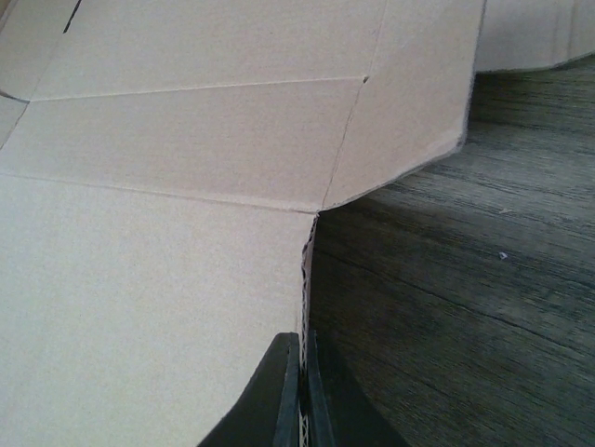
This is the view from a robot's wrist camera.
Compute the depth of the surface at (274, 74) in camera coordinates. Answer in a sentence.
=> In this image, the depth of the surface at (274, 74) is roughly 0.185 metres.
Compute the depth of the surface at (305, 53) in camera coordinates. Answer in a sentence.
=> In this image, the depth of the surface at (305, 53) is roughly 0.179 metres.
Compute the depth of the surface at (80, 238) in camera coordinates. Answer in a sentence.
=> In this image, the depth of the surface at (80, 238) is roughly 0.227 metres.
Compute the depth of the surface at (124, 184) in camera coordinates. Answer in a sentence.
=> In this image, the depth of the surface at (124, 184) is roughly 0.220 metres.
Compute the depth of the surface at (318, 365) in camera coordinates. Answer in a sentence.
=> In this image, the depth of the surface at (318, 365) is roughly 0.074 metres.
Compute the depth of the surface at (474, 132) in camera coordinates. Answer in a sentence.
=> In this image, the depth of the surface at (474, 132) is roughly 0.140 metres.
